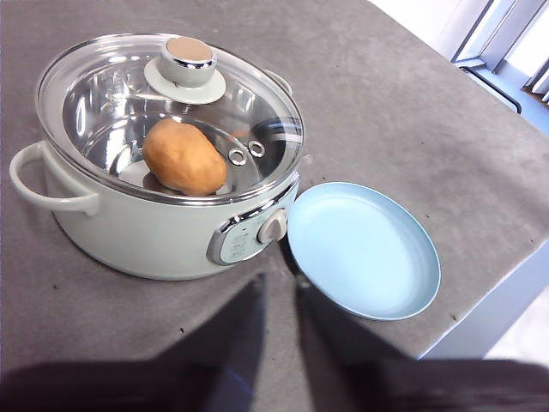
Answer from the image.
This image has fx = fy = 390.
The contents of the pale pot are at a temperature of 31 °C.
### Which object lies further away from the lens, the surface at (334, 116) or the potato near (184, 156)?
The surface at (334, 116).

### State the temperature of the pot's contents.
The pot's contents are at 31 °C.

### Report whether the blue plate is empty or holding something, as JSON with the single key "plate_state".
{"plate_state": "empty"}

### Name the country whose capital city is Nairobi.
Kenya

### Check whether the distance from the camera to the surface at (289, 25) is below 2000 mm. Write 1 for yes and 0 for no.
1

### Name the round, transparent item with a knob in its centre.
It is the glass lid of the pot.

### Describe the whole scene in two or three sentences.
A pale electric pot with a glass lid sits on a grey-brown surface, with an orange-brown, potato-like item visible through the lid. A light blue plate lies beside the pot. Dark, blurry shapes show along the bottom edge of the view.

